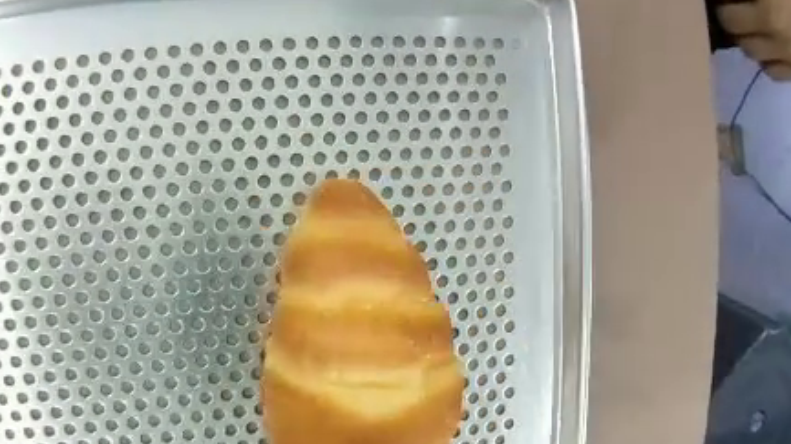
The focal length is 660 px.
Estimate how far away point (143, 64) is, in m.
0.22
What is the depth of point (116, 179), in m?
0.23
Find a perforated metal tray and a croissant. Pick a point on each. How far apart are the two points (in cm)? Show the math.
Perforated metal tray: at (15, 207), depth ≈ 22.0 cm
Croissant: at (360, 380), depth ≈ 20.1 cm
Difference in the image plane ≈ 13.5 cm
Depth difference = 22.0 - 20.1 = 1.9 cm
Distance = √(difference in the image plane² + depth difference²) = √(13.5² + 1.9²) = 13.6 cm
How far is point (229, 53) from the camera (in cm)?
22.1
